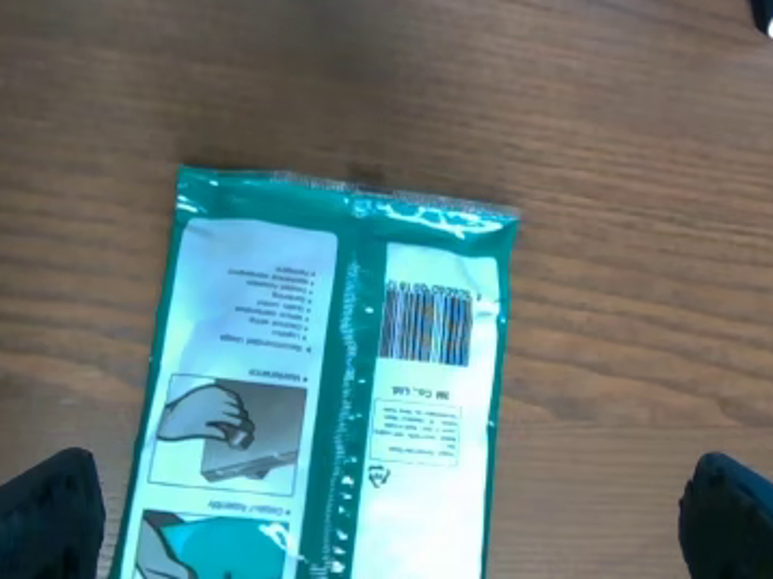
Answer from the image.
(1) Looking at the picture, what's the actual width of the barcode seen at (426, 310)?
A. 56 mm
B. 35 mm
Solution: B. 35 mm
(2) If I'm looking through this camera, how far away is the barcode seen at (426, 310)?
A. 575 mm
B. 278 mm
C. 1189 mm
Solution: B. 278 mm
